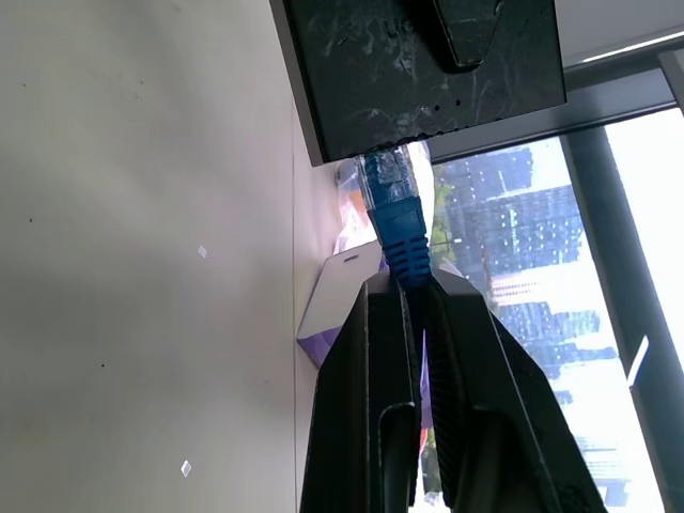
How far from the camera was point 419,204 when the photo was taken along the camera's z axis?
8.0 cm

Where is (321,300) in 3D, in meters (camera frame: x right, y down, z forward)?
(-0.011, 0.033, 0.313)

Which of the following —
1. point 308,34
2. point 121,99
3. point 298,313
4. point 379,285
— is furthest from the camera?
point 298,313

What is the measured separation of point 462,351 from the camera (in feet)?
0.211

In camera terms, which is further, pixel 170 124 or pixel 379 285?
pixel 170 124

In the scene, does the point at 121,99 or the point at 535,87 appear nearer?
the point at 535,87

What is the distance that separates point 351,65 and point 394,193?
24 millimetres

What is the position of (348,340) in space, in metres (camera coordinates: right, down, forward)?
(0.002, 0.015, 0.074)

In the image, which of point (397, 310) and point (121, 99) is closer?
point (397, 310)

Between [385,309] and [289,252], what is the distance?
0.733 feet

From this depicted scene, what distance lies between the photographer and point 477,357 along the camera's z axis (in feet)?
0.208

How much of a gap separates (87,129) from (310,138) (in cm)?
10.8

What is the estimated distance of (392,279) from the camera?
0.287 ft

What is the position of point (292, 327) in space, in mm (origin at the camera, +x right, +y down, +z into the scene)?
(-29, 46, 275)

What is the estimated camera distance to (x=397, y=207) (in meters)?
0.080

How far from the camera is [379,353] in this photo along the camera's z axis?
2.72 inches

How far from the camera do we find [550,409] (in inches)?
2.42

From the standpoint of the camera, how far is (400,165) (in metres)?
0.079

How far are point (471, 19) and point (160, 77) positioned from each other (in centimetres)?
16.2

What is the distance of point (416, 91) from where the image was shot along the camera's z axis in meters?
0.070

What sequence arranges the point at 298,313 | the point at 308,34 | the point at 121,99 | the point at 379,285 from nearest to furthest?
the point at 308,34, the point at 379,285, the point at 121,99, the point at 298,313
